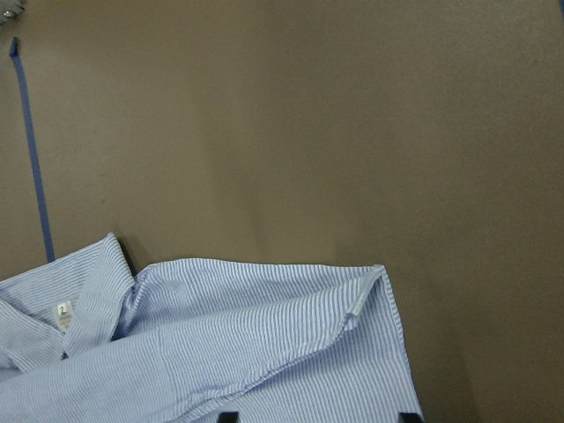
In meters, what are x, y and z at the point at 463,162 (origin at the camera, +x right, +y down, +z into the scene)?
(0.094, -0.025, 0.211)

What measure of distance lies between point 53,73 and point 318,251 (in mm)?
280

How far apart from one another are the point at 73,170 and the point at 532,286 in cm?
33.4

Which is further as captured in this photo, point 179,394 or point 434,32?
point 179,394

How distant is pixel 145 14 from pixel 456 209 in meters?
0.259

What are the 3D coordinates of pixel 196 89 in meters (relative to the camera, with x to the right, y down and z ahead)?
(-0.060, -0.084, 0.284)

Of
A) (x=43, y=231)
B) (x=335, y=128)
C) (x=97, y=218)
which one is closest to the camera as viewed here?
(x=335, y=128)

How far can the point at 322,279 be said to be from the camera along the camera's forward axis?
0.239 metres

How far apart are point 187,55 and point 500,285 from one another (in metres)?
0.245

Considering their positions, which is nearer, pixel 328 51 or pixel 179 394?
pixel 328 51

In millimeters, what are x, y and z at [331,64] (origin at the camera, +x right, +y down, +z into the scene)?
(29, -86, 242)

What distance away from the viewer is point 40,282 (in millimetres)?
356

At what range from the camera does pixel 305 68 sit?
250 millimetres

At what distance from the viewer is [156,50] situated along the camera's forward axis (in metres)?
0.300

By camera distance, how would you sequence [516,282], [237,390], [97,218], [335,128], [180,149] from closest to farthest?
[516,282], [335,128], [237,390], [180,149], [97,218]

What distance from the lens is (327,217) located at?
24.3cm

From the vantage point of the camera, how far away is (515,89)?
0.202m

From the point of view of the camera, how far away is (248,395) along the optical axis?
0.853 feet

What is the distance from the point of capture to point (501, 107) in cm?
20.5

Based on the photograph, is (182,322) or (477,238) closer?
(477,238)

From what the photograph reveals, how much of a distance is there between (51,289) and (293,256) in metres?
0.230

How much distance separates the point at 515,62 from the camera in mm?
202

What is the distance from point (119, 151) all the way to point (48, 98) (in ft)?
0.321
